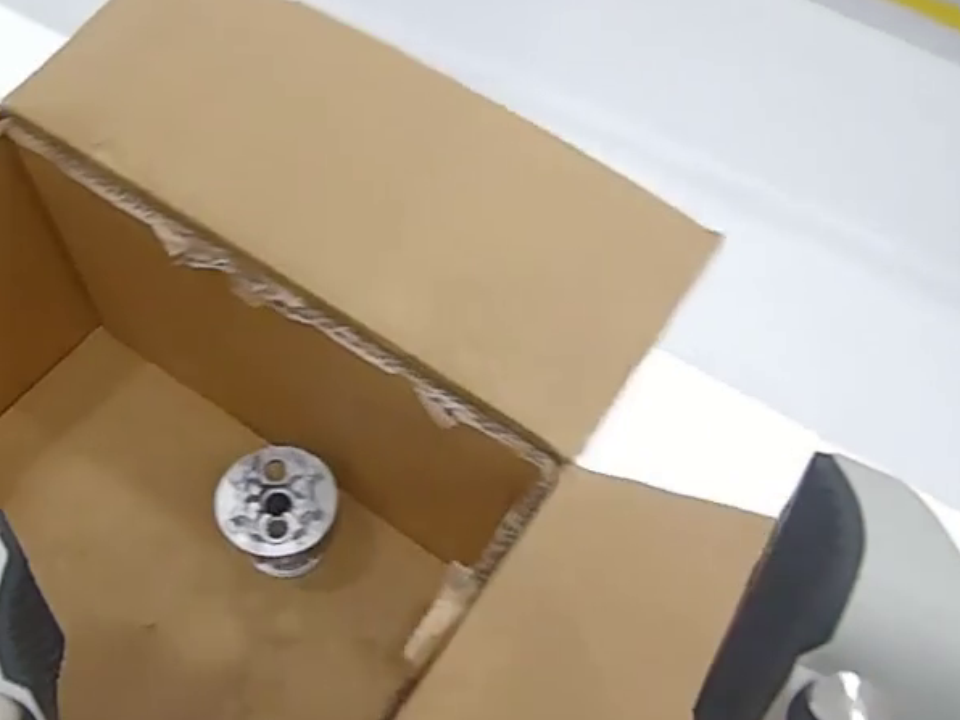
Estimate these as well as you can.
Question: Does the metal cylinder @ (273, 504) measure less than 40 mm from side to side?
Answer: No.

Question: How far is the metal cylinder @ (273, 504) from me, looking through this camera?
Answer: It's about 0.38 m away.

